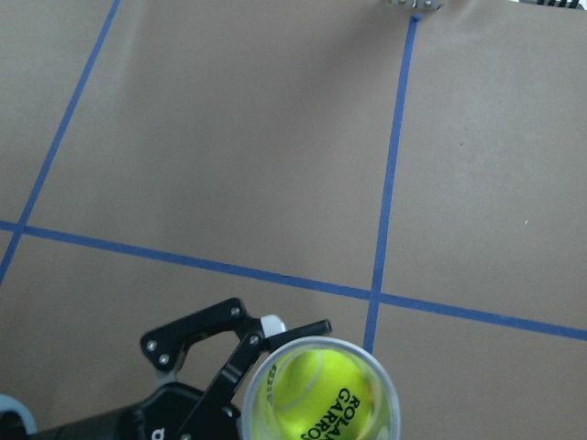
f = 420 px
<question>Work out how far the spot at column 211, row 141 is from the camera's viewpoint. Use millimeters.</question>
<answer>499 millimeters</answer>
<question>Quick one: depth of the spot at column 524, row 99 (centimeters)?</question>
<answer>49.3 centimeters</answer>
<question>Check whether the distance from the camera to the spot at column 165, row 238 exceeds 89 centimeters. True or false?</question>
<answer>false</answer>
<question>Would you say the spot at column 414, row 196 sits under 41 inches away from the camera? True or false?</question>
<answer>true</answer>
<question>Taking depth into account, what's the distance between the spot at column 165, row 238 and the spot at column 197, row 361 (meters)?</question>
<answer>0.135 meters</answer>
